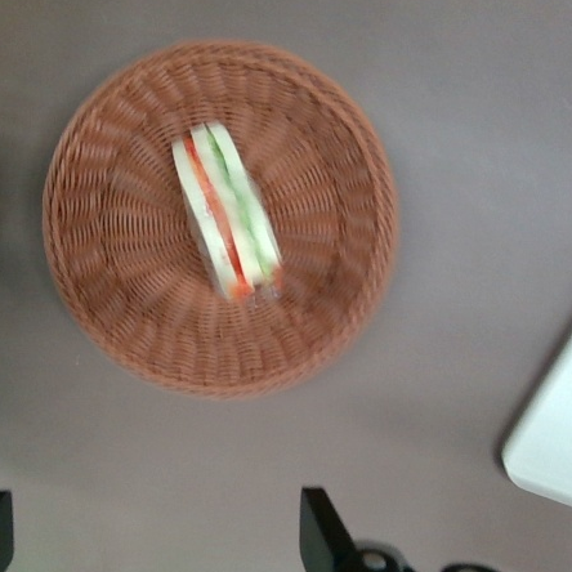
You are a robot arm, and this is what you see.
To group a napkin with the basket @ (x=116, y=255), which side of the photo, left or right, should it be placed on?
left
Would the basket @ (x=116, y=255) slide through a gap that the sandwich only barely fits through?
no
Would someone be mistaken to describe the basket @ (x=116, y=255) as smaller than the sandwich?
yes
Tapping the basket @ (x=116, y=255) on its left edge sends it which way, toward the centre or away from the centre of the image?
toward the centre
